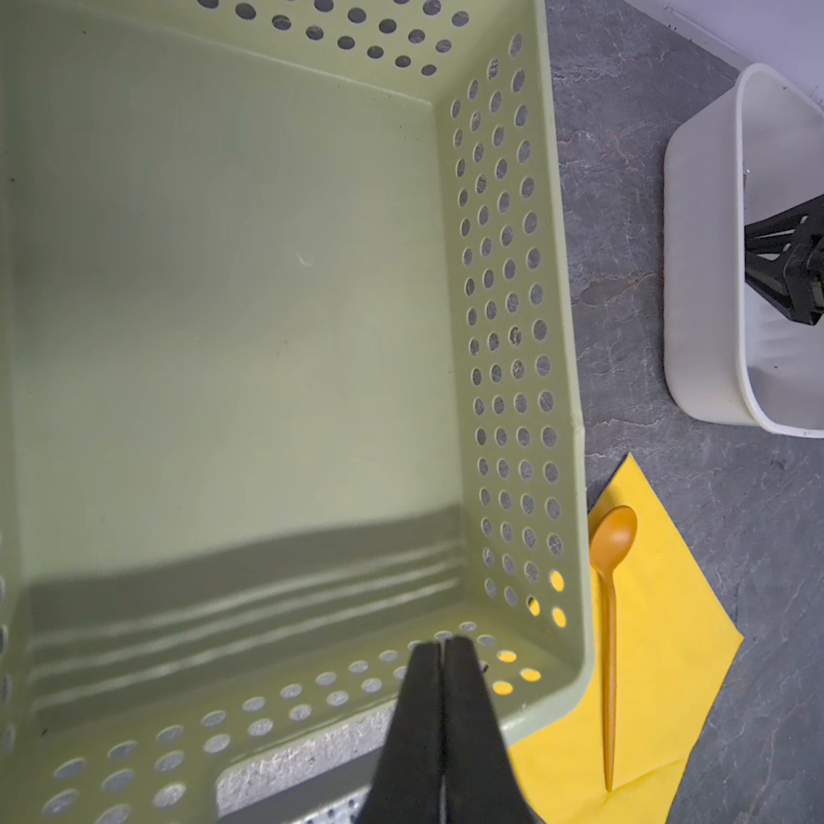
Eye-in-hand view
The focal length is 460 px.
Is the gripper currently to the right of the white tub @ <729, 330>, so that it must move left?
No.
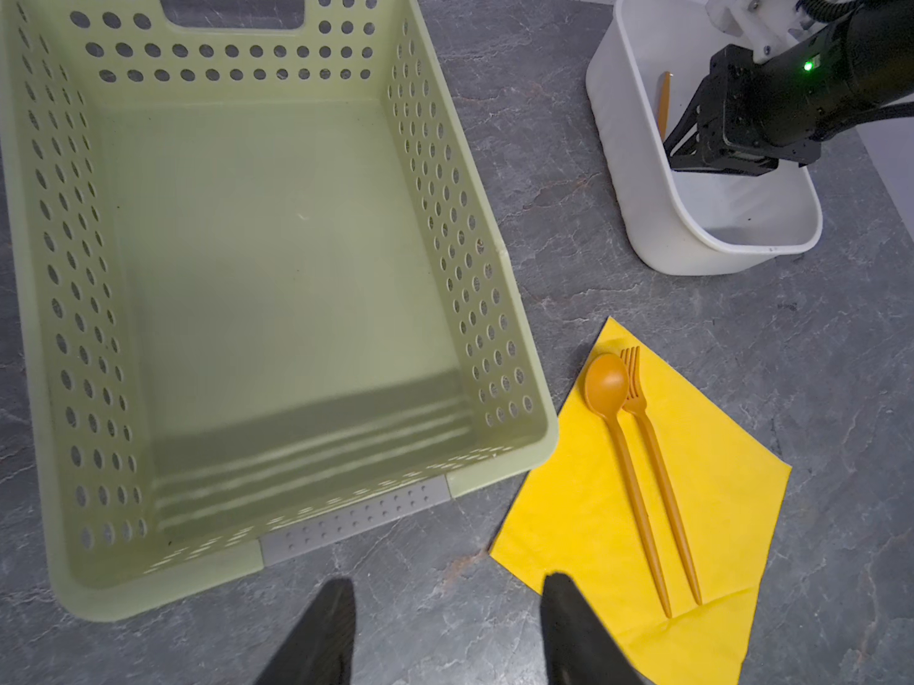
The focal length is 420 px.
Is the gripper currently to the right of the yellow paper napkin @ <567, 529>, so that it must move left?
No.
